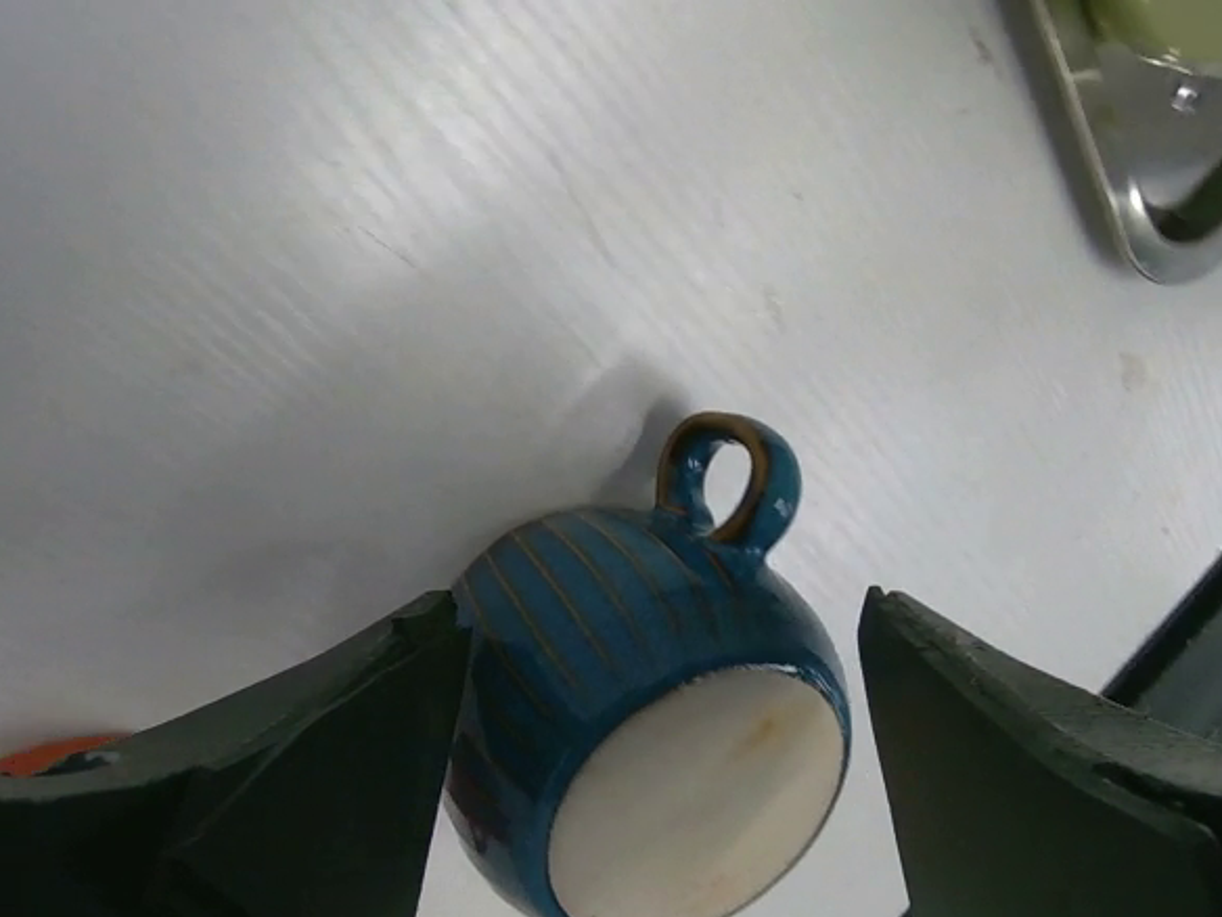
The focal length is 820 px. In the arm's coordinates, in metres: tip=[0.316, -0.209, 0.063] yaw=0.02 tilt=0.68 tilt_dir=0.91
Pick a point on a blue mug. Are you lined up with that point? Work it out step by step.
Blue mug: pixel (651, 754)
Going straight down, the gripper lands at: (664, 609)
Gap right in the picture ≈ -0.009 m
Gap up in the picture ≈ -0.019 m
Picture right, in the arm's axes = (cos(yaw), sin(yaw)) = (cos(0.02), sin(0.02)) = (1.000, 0.020)
Picture up, in the arm's axes = (-sin(yaw), cos(yaw)) = (-0.020, 1.000)
Move = gap right · picture right + gap up · picture up = -0.009 · (1.000, 0.020) + (-0.019) · (-0.020, 1.000) = (-0.009, -0.019) m
Goal = tip + move = (0.316, -0.209) + (-0.009, -0.019) = (0.307, -0.228) m
Length of the move = √((-0.009)² + (-0.019)²) = 0.021 m
Lined up (within 0.02 m)? 0.021 ≥ 0.02, so no
